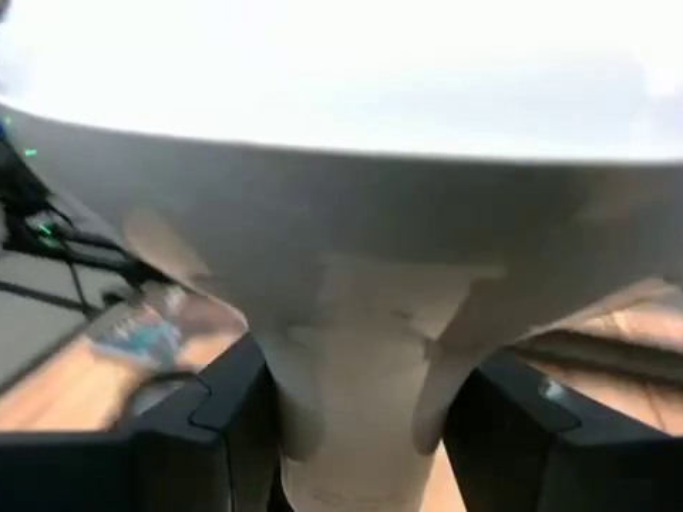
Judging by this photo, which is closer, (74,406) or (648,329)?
(74,406)

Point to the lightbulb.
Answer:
(369, 169)

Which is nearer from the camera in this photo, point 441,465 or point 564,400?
point 564,400

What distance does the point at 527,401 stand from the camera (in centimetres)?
6.9

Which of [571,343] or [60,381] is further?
[571,343]

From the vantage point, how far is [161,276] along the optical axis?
0.634 metres

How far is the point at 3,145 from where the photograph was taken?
0.628m

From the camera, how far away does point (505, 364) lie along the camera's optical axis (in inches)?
3.25

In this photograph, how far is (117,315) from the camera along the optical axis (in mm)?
549

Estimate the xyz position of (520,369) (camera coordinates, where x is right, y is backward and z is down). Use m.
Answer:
(0.030, -0.081, 0.019)

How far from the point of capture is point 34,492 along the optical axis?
0.034 meters

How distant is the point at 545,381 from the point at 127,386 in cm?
47.0

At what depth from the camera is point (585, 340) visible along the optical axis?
558 mm

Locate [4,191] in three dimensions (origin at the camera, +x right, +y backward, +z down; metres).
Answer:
(-0.491, -0.638, -0.095)

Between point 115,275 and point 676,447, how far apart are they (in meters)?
0.699

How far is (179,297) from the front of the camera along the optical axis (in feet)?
1.950

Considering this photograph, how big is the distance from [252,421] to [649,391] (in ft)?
1.855

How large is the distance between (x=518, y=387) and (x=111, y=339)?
52.7 centimetres
